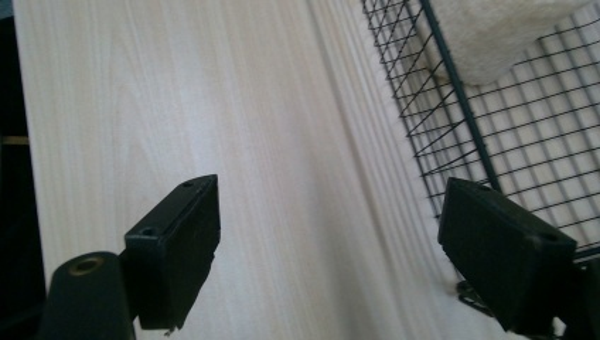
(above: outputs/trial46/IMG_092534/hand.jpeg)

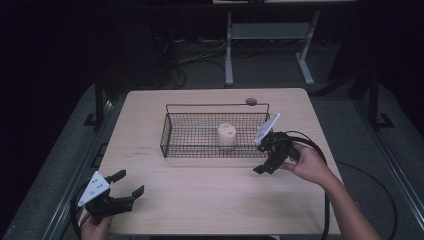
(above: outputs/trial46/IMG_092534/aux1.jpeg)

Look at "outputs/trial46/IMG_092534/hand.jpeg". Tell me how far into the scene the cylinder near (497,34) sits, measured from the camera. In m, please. 0.15 m
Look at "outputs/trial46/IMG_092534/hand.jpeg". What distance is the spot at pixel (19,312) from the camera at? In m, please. 0.27 m
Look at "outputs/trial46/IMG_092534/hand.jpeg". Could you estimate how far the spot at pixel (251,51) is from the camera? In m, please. 0.21 m
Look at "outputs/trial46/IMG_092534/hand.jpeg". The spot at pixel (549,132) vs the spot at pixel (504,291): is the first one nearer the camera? No
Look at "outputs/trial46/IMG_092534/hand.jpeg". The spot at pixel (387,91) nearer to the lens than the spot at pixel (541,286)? No
